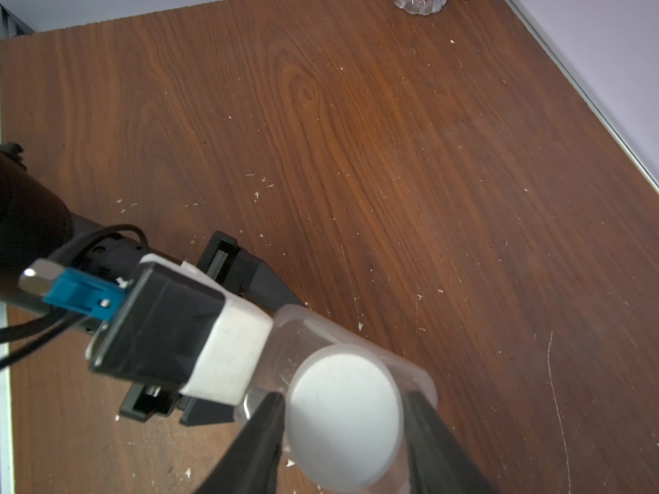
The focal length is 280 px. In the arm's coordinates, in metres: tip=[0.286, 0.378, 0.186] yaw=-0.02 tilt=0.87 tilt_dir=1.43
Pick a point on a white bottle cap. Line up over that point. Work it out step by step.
White bottle cap: at (344, 414)
Spot straight below the gripper: (334, 406)
Error right in the image: about 0.003 m
Error up in the image: about -0.002 m
Image right, in the arm's axes = (cos(yaw), sin(yaw)) = (cos(-0.02), sin(-0.02)) = (1.000, -0.020)
Image up, in the arm's axes = (-sin(yaw), cos(yaw)) = (0.020, 1.000)
Move = error right * image right + error up * image up = 0.003 * (1.000, -0.020) + (-0.002) * (0.020, 1.000) = (0.003, -0.002) m
New position = tip + move = (0.286, 0.378) + (0.003, -0.002) = (0.289, 0.376) m
Distance to move = sqrt(0.003^2 + (-0.002)^2) = 0.004 m
Lined up before moving (within 0.02 m)? 0.004 < 0.02, so yes
